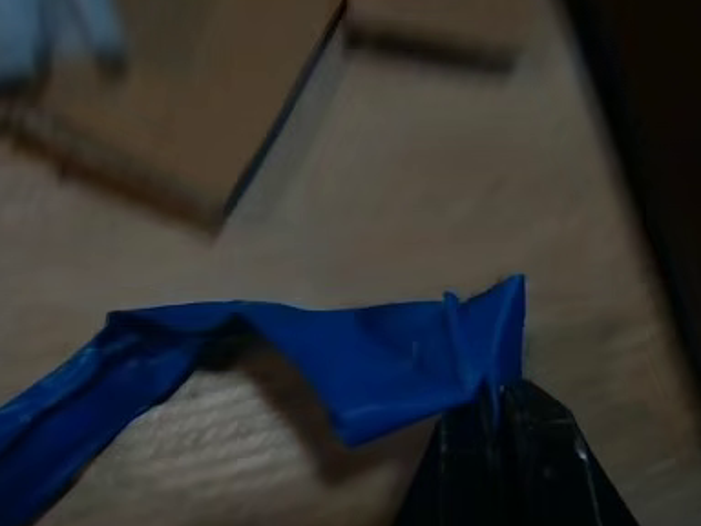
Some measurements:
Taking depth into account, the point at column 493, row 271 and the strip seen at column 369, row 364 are 1.9 in apart.
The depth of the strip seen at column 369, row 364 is 4.2 in.
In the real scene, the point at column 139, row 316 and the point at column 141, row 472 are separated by 1.1 in, point to point.
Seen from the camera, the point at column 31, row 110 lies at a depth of 5.3 in.
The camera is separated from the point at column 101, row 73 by 5.5 in.
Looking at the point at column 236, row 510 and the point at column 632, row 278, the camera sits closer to the point at column 236, row 510.
